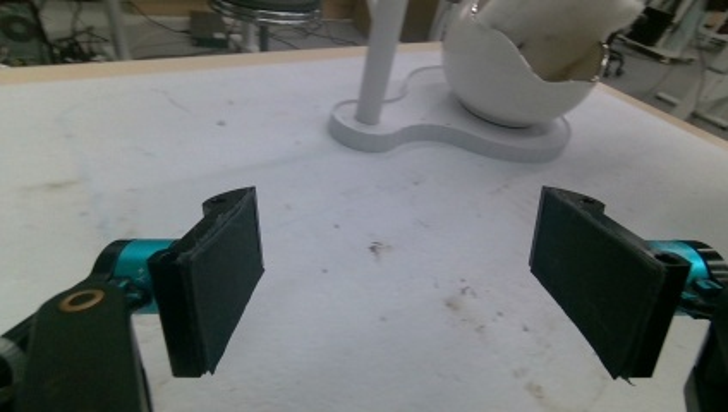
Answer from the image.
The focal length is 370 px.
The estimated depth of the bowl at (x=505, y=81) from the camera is 11 inches.
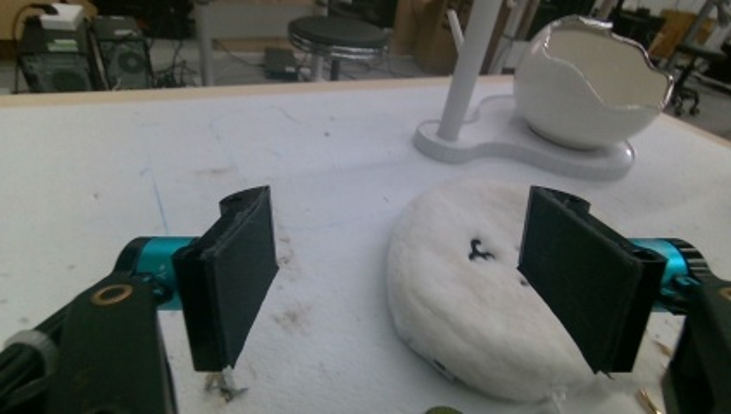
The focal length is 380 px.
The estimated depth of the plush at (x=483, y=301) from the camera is 7 inches.
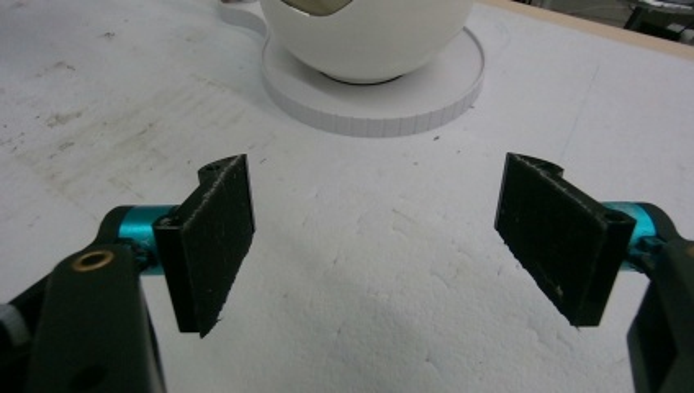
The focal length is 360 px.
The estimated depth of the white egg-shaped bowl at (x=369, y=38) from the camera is 7 inches.
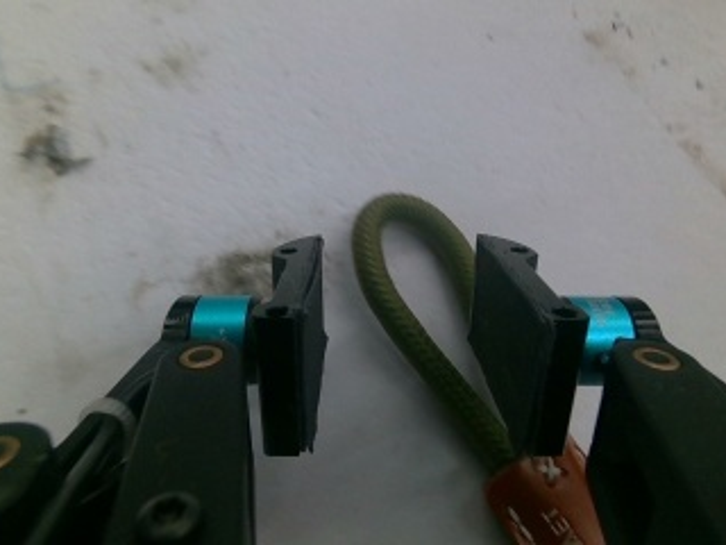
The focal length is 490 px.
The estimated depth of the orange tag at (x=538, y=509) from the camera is 3 inches.
